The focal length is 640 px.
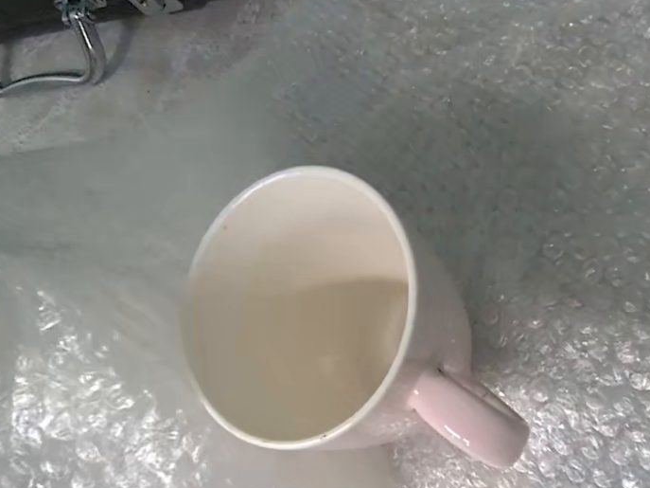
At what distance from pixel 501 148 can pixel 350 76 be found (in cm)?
9.2

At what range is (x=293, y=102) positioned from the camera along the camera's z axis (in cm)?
35.2

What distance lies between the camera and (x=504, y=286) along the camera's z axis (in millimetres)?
270

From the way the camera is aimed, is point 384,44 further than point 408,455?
Yes

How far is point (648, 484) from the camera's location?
0.221 metres

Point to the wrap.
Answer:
(611, 273)

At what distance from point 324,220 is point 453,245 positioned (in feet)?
0.275

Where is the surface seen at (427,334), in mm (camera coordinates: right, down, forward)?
(31, 25, 185)

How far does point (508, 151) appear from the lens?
28.8 cm

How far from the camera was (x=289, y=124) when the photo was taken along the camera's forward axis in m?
0.349

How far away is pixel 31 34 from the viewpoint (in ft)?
1.523

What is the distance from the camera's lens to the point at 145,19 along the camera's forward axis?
42.8cm

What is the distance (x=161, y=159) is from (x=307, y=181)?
7.79 inches

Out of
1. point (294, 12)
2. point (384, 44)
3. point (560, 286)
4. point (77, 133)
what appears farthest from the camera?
point (77, 133)

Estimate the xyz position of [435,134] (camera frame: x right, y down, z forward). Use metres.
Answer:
(0.054, -0.047, 0.308)

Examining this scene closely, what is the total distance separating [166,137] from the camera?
38.6 centimetres

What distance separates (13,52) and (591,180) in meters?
0.393

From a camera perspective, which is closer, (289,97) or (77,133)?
(289,97)
